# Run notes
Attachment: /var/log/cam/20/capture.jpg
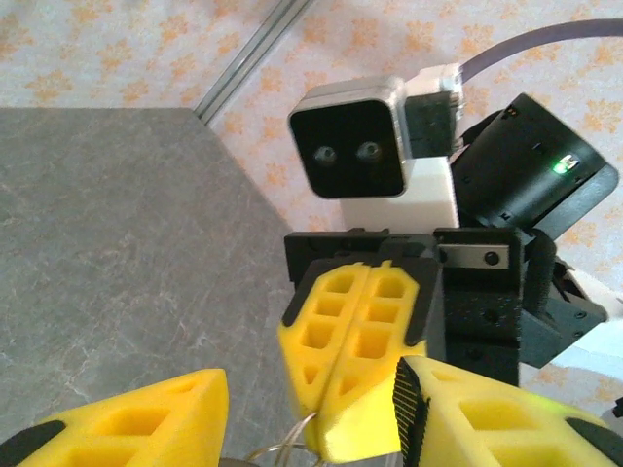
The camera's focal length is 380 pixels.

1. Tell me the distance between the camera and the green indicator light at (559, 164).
Approximately 190 millimeters.
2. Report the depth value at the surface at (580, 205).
209 millimeters.
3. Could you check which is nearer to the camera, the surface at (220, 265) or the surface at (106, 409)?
Should be the surface at (106, 409).
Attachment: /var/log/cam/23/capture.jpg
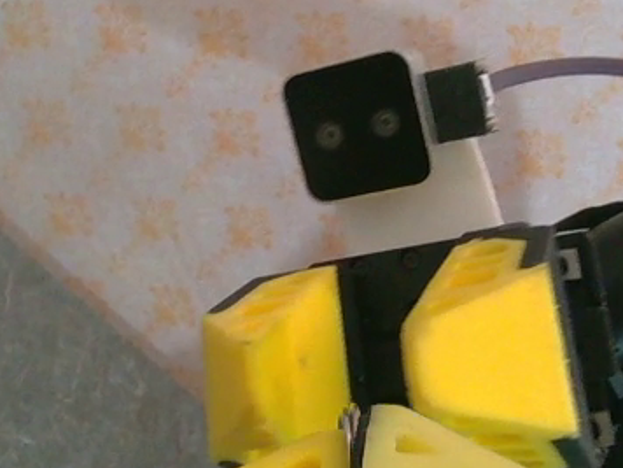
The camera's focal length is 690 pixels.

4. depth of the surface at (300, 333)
Approximately 155 millimeters.
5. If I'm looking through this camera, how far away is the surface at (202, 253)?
The surface at (202, 253) sits about 704 millimeters away.
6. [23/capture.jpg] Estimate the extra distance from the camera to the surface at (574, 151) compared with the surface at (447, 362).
The gap is 484 millimeters.
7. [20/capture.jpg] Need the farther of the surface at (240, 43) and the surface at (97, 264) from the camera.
The surface at (240, 43) is further.
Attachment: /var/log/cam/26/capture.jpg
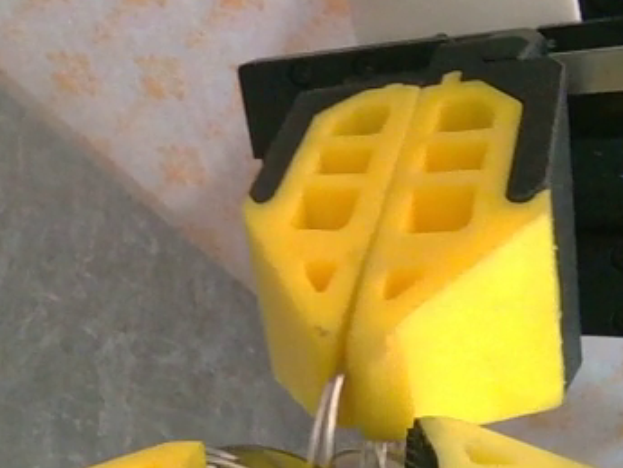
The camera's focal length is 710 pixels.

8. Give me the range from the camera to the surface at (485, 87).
I'd estimate 126 millimeters.
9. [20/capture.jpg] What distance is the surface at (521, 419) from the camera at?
Maybe 65 millimeters.
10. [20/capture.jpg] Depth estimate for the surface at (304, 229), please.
About 826 millimeters from the camera.
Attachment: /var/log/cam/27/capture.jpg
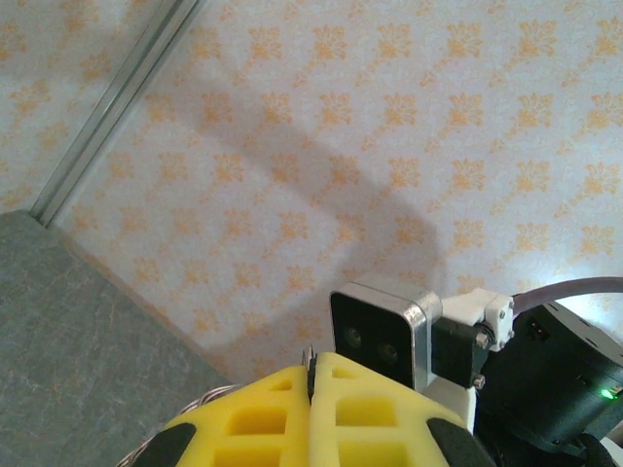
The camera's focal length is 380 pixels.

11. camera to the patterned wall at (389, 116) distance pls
572 millimeters.
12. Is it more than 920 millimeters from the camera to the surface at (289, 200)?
no
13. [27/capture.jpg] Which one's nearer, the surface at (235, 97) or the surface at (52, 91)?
The surface at (52, 91) is closer to the camera.
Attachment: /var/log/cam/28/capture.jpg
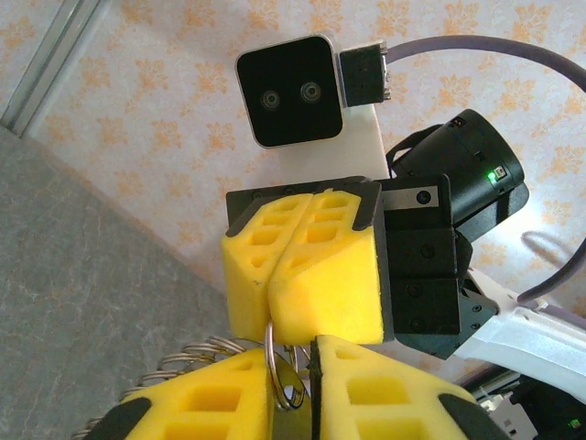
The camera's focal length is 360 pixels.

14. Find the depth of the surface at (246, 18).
The camera is 525 millimeters from the surface at (246, 18).
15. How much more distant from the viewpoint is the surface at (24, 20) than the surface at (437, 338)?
Around 233 millimeters deeper.
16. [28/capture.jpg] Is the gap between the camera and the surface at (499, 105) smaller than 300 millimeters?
no
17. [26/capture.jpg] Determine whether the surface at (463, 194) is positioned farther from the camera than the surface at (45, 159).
no
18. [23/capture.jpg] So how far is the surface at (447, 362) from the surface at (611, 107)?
It comes to 540 millimeters.
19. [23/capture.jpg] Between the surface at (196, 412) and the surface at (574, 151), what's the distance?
Around 439 millimeters, point to point.
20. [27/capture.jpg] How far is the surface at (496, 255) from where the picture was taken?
Maybe 606 millimeters.
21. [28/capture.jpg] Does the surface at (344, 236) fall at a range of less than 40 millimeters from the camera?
no
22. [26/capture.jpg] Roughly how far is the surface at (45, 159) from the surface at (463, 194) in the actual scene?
My estimate is 603 millimeters.
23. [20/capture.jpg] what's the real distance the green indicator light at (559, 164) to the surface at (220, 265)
I get 471 millimeters.
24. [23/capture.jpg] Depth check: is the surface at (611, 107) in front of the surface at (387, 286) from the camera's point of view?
no
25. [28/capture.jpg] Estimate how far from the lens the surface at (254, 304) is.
About 91 millimeters.
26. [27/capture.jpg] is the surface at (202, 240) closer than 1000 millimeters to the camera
yes
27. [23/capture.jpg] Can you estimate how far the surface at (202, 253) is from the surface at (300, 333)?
approx 560 millimeters
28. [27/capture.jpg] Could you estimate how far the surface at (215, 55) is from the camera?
Approximately 580 millimeters.
